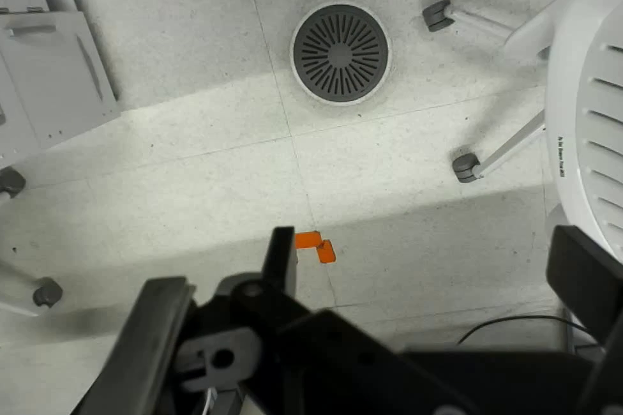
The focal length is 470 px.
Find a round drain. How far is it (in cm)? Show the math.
Pixel: (340, 49)
Edges: (340, 3), (340, 104)
Size in the image = 104 − 3 = 101 px
Real size ≈ 23.3 cm
Distance from the camera = focal length × real size ÷ size in the image = 470 × 23.3 ÷ 101 = 108.4 cm
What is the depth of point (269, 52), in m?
1.148
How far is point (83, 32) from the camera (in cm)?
108.6
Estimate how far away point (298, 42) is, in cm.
112.7
